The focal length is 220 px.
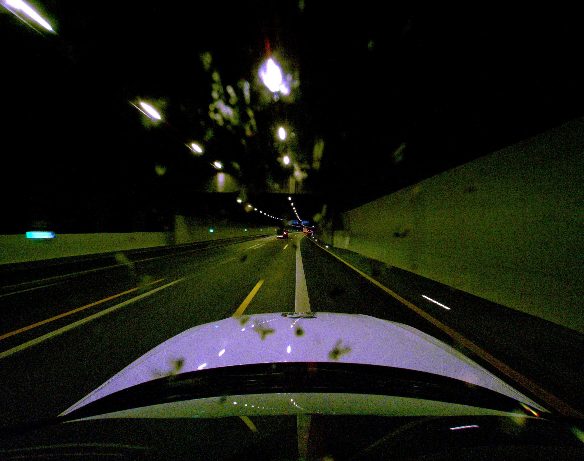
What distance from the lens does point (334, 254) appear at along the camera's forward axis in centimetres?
1409

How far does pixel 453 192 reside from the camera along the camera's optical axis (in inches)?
223

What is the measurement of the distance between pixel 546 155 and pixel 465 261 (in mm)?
2638

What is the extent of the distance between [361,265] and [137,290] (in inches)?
297

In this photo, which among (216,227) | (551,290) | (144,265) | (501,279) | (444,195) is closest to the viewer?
(551,290)

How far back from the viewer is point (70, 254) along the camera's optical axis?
1200 cm

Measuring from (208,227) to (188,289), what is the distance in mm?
25295

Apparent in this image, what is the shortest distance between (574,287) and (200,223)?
2882 centimetres

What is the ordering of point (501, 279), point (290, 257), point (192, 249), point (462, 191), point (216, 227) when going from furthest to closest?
point (216, 227)
point (192, 249)
point (290, 257)
point (462, 191)
point (501, 279)

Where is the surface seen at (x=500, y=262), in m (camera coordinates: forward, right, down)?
(4.40, 4.10, 0.66)

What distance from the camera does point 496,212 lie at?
4518 millimetres

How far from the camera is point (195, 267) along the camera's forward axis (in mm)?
9276

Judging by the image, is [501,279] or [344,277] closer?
[501,279]

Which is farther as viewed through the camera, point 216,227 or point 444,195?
point 216,227

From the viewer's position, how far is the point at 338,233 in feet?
62.2

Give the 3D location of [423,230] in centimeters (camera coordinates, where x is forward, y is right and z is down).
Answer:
(717, 419, 3)

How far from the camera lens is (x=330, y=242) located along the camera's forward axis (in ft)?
74.9

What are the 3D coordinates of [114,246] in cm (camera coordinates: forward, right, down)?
(1503, -1246, 114)

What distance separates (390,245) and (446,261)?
3691 mm

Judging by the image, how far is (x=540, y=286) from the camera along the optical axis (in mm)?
3626

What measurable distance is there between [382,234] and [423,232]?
135 inches

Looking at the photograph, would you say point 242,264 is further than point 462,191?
Yes

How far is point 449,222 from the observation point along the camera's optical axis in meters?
5.94
